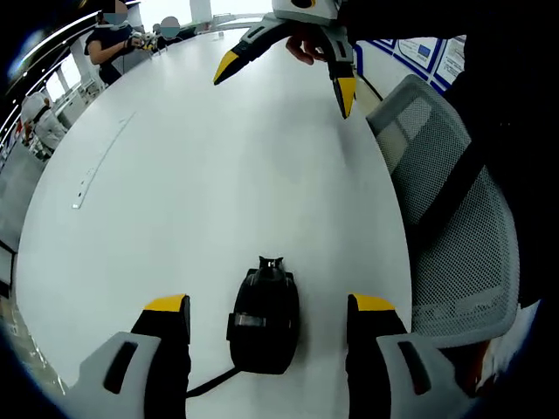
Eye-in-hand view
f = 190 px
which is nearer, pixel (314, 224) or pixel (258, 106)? Checking pixel (314, 224) against pixel (258, 106), the one with less depth is pixel (314, 224).
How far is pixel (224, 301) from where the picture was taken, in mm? From the viewpoint of this photo, pixel (224, 301) is 180 mm away.
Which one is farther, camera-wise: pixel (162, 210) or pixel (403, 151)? From the camera's viewpoint, the farther of pixel (162, 210) and pixel (403, 151) is pixel (403, 151).
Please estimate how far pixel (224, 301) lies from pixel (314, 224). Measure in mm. Taking depth into account, pixel (224, 301) and pixel (314, 224) are 141 mm apart.
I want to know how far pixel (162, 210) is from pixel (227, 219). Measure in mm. Measured point to point, pixel (162, 210) and pixel (227, 219) are 99 mm apart.
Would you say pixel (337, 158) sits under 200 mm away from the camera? No.
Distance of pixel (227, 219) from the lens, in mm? The depth at pixel (227, 219) is 222 mm.
